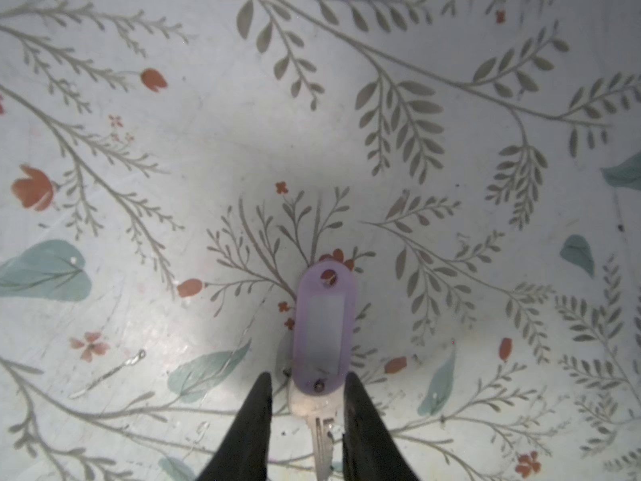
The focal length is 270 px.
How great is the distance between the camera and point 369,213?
9.8 centimetres

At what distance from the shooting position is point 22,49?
7.1 centimetres

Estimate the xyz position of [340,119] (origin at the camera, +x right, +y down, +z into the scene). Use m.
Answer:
(0.006, -0.038, 0.090)

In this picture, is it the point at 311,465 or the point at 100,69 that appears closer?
the point at 100,69

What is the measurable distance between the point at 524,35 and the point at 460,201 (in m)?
0.057

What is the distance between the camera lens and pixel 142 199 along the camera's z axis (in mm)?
83

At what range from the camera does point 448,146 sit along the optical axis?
99mm

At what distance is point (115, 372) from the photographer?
9.2 centimetres

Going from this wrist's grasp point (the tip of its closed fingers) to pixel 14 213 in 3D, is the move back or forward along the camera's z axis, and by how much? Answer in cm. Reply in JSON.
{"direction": "back", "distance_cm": 1.8}

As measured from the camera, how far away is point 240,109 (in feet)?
0.275

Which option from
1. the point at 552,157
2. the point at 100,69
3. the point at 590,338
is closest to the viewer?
the point at 100,69

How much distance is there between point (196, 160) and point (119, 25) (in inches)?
1.54

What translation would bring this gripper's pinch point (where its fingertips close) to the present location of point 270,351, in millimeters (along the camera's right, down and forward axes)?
(-16, -10, 5)

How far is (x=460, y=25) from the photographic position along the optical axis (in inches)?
3.59

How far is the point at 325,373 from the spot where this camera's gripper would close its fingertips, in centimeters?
1.0

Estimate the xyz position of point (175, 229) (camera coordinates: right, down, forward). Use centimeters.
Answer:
(-4.8, -0.4, 8.7)

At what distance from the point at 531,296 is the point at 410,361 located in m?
0.058

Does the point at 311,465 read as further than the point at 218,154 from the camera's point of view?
Yes

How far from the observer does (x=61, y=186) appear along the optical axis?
7.9 centimetres

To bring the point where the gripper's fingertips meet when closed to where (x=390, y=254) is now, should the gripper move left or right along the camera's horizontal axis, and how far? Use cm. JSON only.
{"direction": "right", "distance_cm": 2.9}

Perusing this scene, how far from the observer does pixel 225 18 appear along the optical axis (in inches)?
3.08

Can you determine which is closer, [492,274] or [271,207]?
[271,207]

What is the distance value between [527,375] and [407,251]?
8.4 cm

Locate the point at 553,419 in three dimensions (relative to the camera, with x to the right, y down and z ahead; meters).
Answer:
(0.111, 0.080, 0.134)

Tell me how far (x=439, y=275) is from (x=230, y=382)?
8.9 cm

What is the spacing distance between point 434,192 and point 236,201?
7.1 centimetres

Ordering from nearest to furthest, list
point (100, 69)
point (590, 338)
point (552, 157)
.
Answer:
point (100, 69)
point (552, 157)
point (590, 338)
